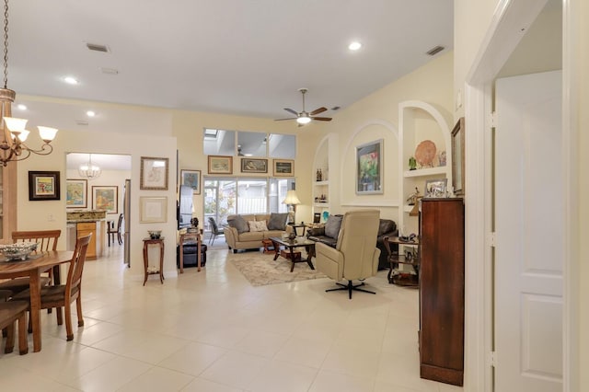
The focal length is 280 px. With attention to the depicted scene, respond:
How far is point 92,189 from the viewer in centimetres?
926

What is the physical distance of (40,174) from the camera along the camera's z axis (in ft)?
15.1

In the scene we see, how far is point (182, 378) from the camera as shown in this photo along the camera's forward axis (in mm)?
2184

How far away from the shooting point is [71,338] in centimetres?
277

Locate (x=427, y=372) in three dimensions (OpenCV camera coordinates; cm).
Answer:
(102, 135, 217)

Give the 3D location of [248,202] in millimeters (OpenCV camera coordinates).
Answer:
(-1359, 206, 8484)

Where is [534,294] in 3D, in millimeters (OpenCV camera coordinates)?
(1443, 590, 1712)

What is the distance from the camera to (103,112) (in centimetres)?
668

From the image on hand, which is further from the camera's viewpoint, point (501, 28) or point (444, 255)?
point (444, 255)

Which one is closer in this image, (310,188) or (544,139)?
(544,139)

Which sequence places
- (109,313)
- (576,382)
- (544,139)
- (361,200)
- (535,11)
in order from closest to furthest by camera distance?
(576,382), (535,11), (544,139), (109,313), (361,200)

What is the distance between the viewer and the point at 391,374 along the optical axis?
2244 millimetres

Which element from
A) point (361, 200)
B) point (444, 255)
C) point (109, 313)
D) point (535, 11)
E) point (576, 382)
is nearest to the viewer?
point (576, 382)

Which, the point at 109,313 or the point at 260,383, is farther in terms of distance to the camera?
the point at 109,313

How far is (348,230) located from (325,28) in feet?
8.83

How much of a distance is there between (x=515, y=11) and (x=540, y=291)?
153cm

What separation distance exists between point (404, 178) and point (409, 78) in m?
1.85

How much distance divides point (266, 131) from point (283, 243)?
403 centimetres

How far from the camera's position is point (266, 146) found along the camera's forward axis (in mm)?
8500

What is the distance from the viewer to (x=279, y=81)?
555 cm

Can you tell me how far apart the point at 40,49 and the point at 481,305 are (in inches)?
243

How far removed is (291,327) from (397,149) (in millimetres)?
4095

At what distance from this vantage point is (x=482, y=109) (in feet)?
6.02
